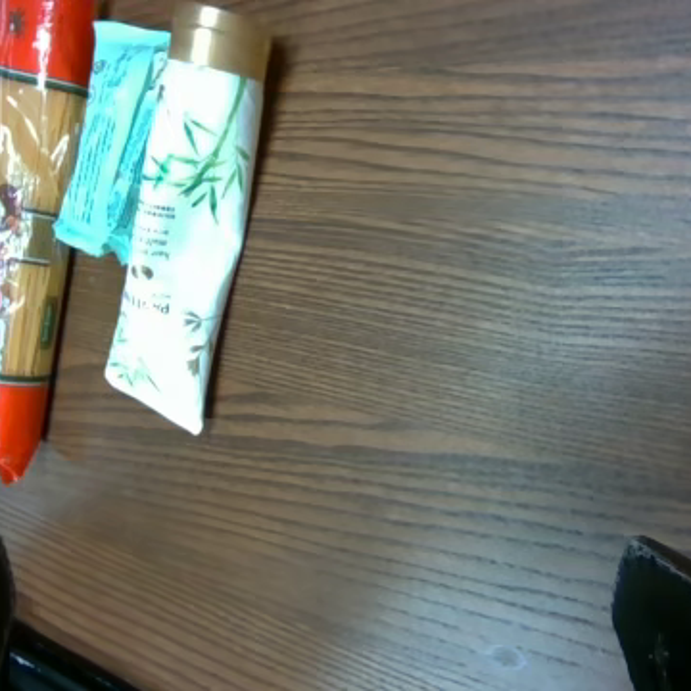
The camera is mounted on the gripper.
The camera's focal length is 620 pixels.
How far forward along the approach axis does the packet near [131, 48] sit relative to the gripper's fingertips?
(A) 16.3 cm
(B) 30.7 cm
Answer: (B)
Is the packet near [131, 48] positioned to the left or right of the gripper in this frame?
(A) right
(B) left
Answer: (B)
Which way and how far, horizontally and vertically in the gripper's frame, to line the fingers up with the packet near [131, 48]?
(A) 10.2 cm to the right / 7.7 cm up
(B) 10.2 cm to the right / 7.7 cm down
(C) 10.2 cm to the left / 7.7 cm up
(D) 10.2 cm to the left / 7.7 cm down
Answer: (C)
